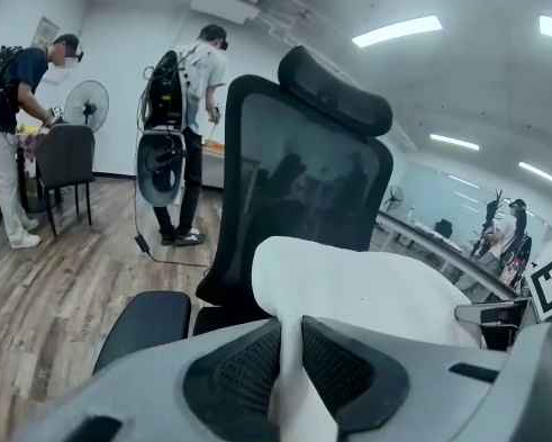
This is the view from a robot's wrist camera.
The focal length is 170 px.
Which of these two is further from the camera: point (x=292, y=170), point (x=439, y=179)? Reply in plain English.
Checking point (x=292, y=170) against point (x=439, y=179), the farther from the camera turns out to be point (x=439, y=179).
Order point (x=273, y=179) and point (x=138, y=225) by distance to the camera: which is closest? Reply in plain English.
Looking at point (x=273, y=179) and point (x=138, y=225), what sits nearer the lens is point (x=273, y=179).
So how far away from us is point (x=182, y=226) in this picture? Reply in plain English.
From where the picture was taken, point (x=182, y=226) is about 51.1 in away.
quick q: point (x=259, y=156) under 20 in from the cam? Yes or no?
Yes
Give me the depth of point (x=166, y=260). Reply in plain English.
The depth of point (x=166, y=260) is 41.6 in.
